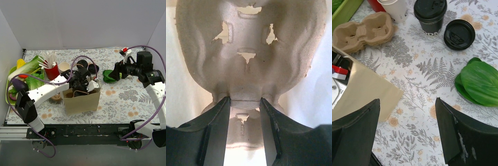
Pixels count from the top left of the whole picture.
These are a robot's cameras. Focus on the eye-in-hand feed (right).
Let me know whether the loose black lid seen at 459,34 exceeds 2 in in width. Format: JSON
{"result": true}

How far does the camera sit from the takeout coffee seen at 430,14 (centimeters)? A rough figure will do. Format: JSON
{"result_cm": 35}

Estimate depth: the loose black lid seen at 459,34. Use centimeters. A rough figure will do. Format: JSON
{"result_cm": 41}

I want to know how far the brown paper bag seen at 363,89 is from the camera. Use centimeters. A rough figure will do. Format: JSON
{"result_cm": 23}

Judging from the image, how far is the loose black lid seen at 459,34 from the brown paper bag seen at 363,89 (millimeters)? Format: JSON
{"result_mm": 338}

